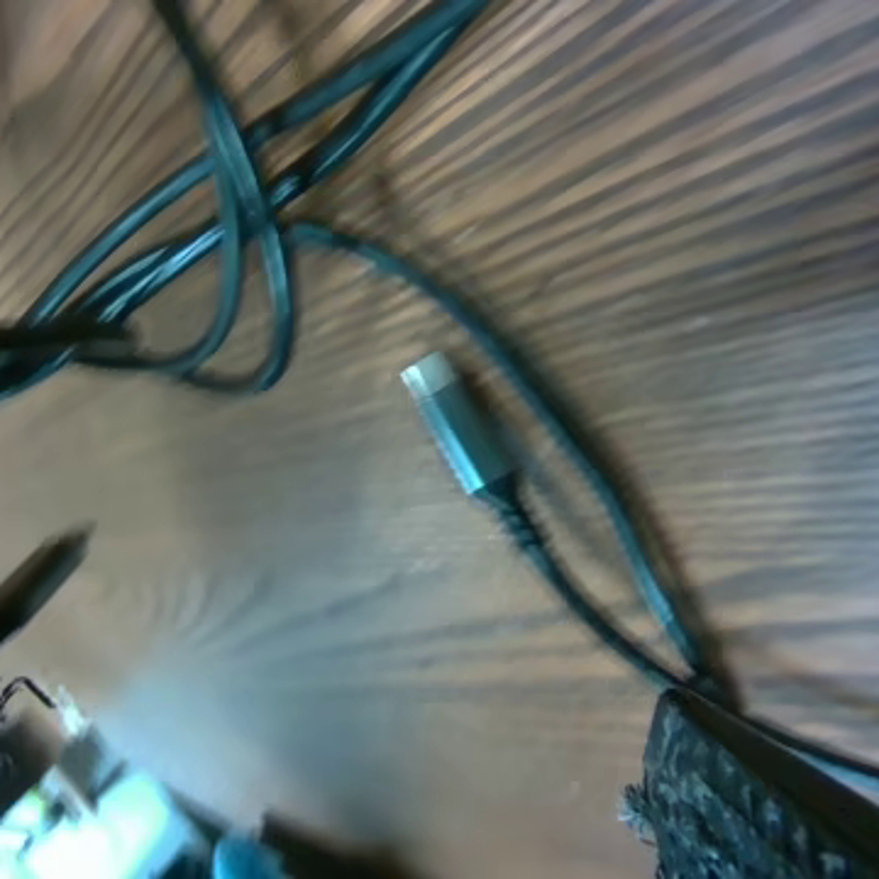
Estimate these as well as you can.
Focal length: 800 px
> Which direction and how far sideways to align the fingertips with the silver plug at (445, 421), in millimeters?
right 24 mm
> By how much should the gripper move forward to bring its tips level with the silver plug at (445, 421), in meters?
around 0.074 m
